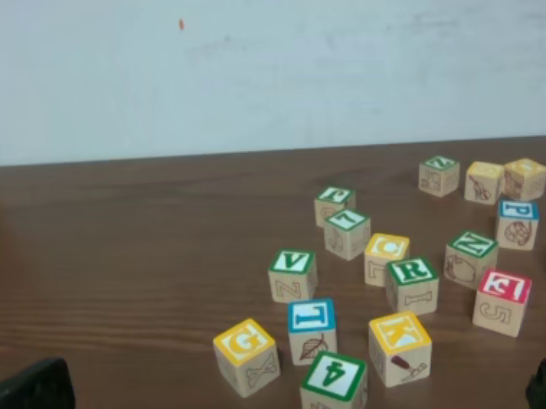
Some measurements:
Say the depth of the point at (x=479, y=396). Report lengths in centimeters. Number only. -> 26.7
How far off is the point at (x=349, y=10) from the point at (x=479, y=396) (centimeters)? Number only. -> 43.0
i need the depth for the point at (x=275, y=209)
Report lengths in centimeters. Number only. -> 49.0
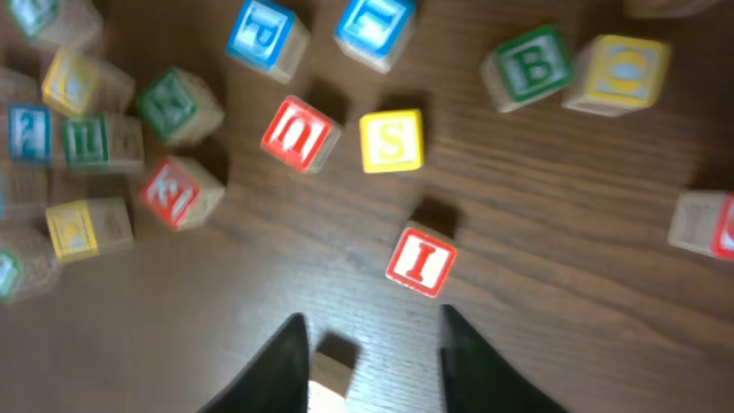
Say the depth of the point at (x=591, y=103). Report lengths in centimeters. Number only. -> 18.7
How far off is the point at (x=616, y=43) from the point at (x=304, y=380) (centimeters)? Number only. -> 19.7
i need the depth for the point at (x=304, y=380)
Report lengths in centimeters. Number only. -> 8.4
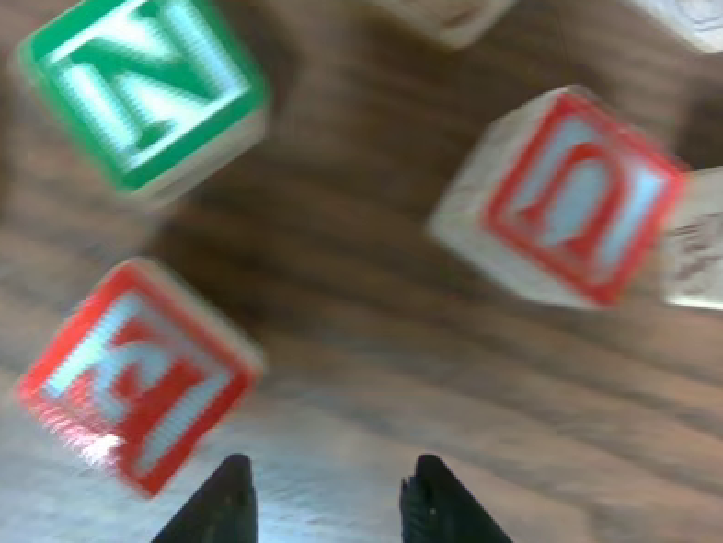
Say the depth of the point at (x=381, y=96). Report lengths in centimeters. Number only. -> 13.2
How far off is the point at (x=451, y=83) from the point at (x=275, y=184) (centimeters)? Number only. -> 4.5
i need the depth for the point at (x=528, y=383)
Report lengths in centimeters. Number only. -> 13.9
